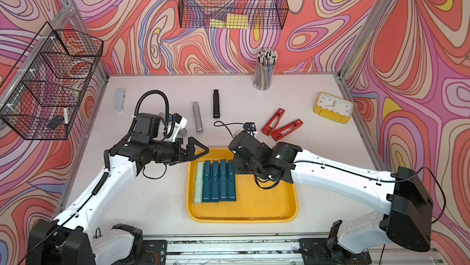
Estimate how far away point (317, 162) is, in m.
0.517
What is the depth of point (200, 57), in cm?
120.3
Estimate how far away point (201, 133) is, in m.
1.016
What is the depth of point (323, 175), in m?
0.498
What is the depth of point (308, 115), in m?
1.076
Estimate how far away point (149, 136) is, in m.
0.637
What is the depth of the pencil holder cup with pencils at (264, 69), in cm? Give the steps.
Endpoints: (260, 91), (269, 47)
True size: about 20.8 cm
Size in pixels = sqrt((269 - 260)^2 + (91 - 47)^2) = 45 px
Focal length: about 250 px
Depth = focal length * true size / size in pixels = 250 * 20.8 / 45 = 115.6 cm
